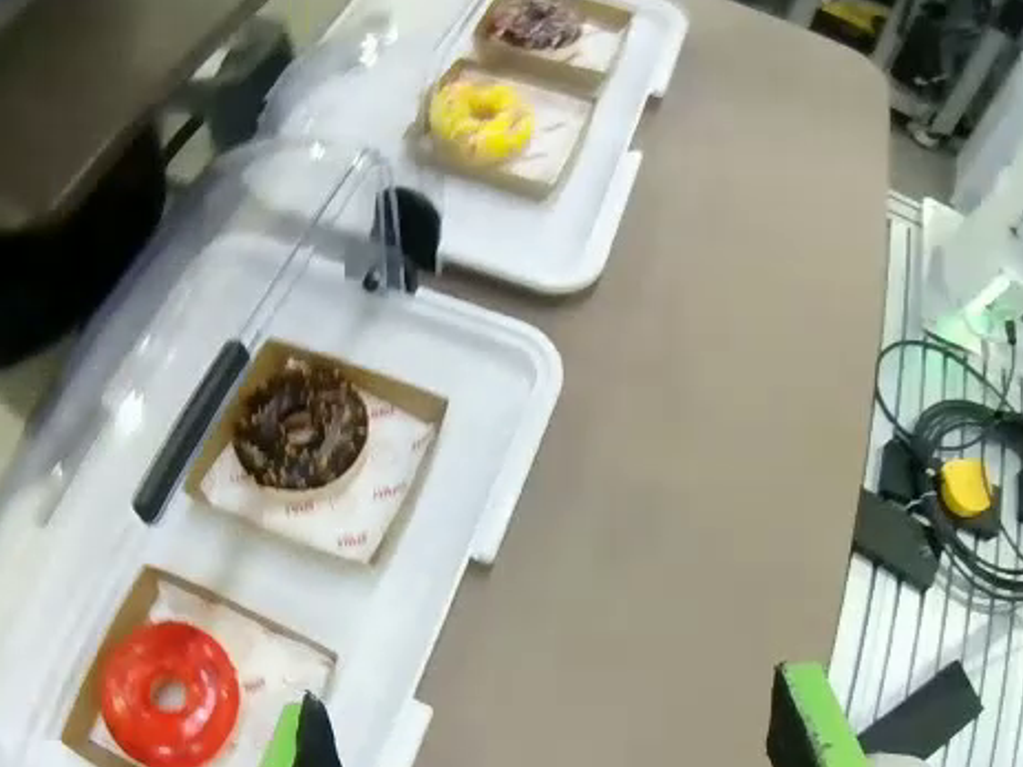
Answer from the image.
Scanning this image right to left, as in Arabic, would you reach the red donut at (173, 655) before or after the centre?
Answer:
after
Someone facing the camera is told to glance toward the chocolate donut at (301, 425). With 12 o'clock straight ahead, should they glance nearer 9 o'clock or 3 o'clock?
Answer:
3 o'clock
